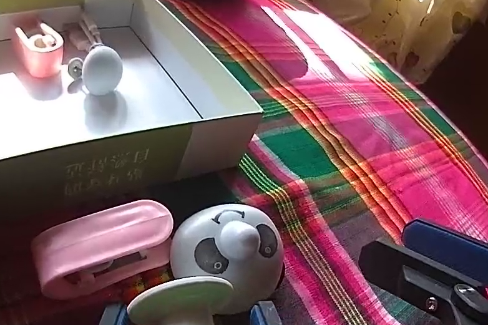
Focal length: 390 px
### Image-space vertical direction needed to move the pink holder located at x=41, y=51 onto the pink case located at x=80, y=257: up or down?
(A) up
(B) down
(B)

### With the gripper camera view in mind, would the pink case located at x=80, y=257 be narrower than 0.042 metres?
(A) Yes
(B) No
(A)

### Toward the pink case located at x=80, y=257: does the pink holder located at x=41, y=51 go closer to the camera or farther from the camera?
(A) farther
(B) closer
(B)

